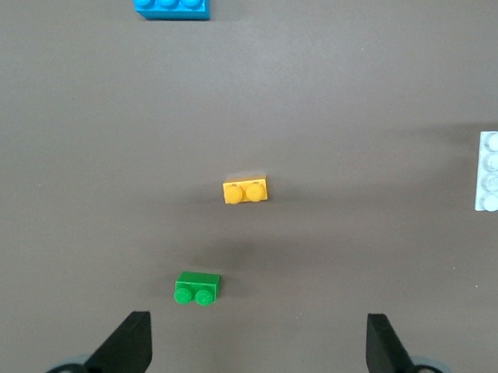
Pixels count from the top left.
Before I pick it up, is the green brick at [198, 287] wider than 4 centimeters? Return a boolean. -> True
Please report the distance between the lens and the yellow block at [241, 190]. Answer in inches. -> Maybe 20.9 inches.
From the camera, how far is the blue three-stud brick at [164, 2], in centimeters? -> Depth: 47.4 centimeters.
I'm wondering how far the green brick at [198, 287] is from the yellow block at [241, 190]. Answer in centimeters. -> Looks like 16.7 centimeters.
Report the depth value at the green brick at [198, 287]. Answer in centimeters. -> About 55.9 centimeters.
